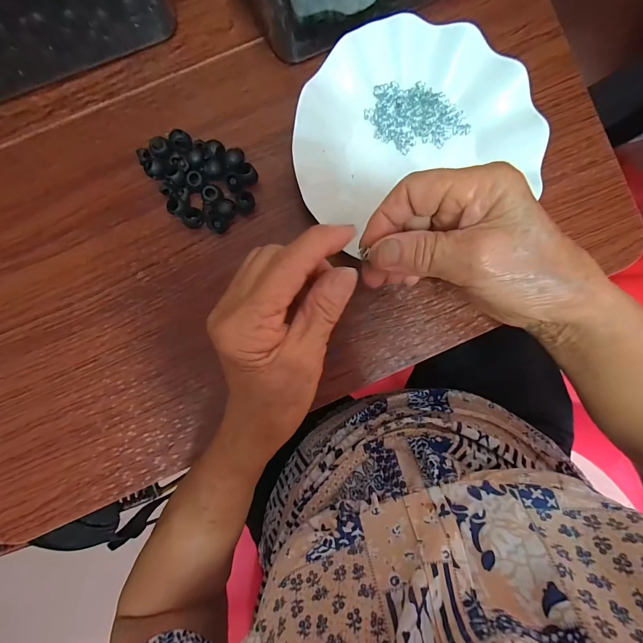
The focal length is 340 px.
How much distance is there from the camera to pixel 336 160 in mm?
263

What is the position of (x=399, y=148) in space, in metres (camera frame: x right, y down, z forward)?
(0.063, -0.138, 0.269)

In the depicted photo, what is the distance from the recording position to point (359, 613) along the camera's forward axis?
0.172m

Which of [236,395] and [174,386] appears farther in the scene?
[174,386]

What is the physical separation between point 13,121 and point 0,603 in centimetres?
175.8

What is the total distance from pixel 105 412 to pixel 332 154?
0.269m

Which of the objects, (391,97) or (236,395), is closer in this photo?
(236,395)

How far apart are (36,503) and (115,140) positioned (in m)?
0.290

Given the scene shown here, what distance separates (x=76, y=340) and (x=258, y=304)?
191 millimetres

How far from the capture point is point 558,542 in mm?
181

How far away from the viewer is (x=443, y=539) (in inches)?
7.53

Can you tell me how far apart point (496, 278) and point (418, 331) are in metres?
0.123

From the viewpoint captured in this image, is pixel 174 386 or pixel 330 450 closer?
pixel 174 386

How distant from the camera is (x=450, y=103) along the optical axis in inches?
10.44

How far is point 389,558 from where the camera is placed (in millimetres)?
194

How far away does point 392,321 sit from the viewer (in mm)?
281

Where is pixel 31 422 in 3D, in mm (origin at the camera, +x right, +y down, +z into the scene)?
(-229, 79, 265)

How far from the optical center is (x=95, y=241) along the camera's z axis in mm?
266

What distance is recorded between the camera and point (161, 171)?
255 millimetres

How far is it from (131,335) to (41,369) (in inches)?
2.92

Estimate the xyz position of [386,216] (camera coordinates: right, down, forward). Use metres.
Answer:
(0.037, -0.059, 0.189)
